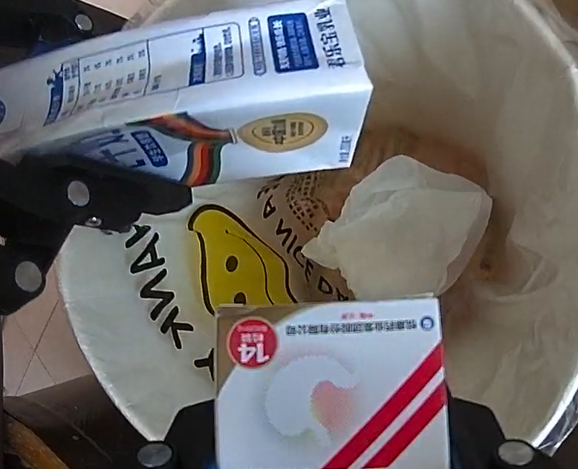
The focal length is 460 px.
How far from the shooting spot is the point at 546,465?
64mm

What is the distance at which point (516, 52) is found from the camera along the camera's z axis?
0.157 meters

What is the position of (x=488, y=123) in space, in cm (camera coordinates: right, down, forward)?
(11.0, -6.4, 23.3)

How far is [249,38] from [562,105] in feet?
0.368

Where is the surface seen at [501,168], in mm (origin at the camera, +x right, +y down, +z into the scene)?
(126, -41, 251)

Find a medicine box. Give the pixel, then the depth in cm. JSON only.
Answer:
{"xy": [335, 441], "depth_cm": 7.5}

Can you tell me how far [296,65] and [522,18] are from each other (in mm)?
93

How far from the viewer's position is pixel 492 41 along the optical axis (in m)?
0.170

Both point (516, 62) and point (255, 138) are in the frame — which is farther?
point (516, 62)

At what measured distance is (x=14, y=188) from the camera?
0.302 feet

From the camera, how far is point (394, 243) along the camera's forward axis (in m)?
0.332

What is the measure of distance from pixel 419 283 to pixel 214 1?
0.236 metres

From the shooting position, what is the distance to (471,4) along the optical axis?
16.2cm

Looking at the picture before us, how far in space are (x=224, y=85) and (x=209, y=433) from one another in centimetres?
8.3

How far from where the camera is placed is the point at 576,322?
5.30 inches

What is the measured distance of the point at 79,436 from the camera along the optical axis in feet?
0.833

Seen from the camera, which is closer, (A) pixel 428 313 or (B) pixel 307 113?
(A) pixel 428 313

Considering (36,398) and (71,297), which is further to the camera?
(36,398)
